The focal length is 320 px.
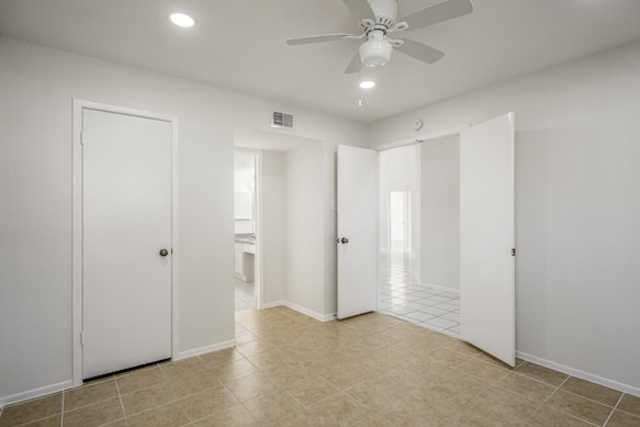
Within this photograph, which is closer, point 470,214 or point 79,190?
point 79,190

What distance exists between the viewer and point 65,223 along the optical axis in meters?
2.54

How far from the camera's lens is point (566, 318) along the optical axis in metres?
2.70

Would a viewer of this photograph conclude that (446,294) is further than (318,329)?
Yes

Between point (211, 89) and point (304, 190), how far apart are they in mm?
1745

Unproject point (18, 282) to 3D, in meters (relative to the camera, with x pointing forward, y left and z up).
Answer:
(2.36, 2.20, -0.51)

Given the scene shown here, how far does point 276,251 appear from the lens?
4.78 metres

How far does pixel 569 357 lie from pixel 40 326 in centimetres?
426

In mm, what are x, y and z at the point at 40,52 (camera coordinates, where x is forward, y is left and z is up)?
(2468, 2119, 1222)

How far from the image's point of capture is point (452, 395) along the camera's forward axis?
2356mm

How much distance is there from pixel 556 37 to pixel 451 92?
115cm

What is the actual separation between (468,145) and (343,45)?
170 cm

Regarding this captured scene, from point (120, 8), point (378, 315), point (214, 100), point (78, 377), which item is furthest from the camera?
point (378, 315)

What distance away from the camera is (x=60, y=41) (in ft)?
7.95

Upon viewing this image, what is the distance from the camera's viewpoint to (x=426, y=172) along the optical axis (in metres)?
5.98

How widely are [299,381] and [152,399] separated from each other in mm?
1097

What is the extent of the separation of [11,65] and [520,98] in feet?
13.8

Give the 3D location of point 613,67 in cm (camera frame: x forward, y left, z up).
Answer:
(248, -230, 115)

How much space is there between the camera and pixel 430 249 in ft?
19.2

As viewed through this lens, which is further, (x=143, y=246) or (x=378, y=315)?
(x=378, y=315)

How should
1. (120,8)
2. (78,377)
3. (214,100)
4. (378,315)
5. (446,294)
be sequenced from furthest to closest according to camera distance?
(446,294), (378,315), (214,100), (78,377), (120,8)

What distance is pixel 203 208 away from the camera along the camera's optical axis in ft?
10.4

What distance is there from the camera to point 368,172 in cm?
435
